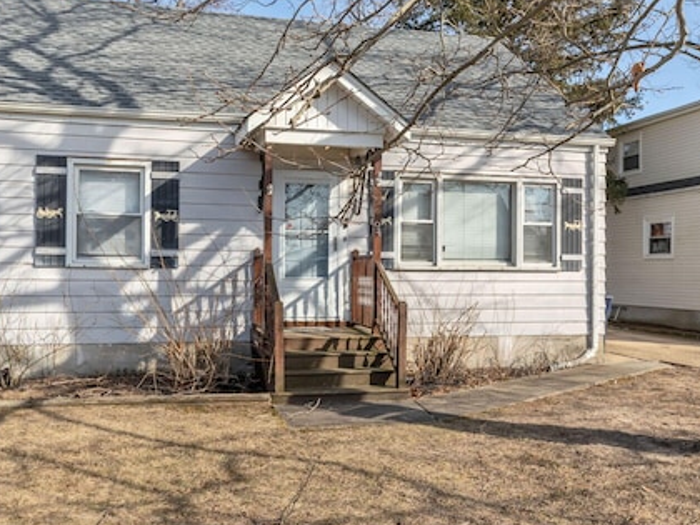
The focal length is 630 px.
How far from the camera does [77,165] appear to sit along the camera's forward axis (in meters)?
7.41

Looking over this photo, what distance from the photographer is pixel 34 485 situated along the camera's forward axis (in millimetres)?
4105

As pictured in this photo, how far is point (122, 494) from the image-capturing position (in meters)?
4.01

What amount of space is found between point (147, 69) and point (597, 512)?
294 inches

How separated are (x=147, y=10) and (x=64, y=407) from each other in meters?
6.65

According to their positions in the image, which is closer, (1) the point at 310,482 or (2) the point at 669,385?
(1) the point at 310,482

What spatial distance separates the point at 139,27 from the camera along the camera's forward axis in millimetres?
9469

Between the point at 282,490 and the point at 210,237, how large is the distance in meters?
4.33

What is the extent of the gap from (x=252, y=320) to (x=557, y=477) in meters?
4.47

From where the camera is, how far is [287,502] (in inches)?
155

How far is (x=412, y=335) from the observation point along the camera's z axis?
838 centimetres

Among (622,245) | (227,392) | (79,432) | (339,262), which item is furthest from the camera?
(622,245)

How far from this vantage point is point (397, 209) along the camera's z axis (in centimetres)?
841

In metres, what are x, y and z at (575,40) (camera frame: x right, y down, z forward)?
(2.17, -2.13, 6.12)

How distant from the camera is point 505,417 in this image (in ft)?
20.1

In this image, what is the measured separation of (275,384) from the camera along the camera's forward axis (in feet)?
22.0

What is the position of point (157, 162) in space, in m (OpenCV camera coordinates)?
(-2.38, -1.24, 7.66)

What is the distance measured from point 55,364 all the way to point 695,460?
6653 mm

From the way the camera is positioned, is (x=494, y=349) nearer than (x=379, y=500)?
No

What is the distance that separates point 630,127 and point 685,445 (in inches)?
552

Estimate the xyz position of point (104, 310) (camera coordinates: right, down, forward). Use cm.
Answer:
(-300, 59, 752)

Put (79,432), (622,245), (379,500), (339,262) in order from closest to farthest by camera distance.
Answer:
(379,500), (79,432), (339,262), (622,245)

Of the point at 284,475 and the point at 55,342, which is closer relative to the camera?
the point at 284,475
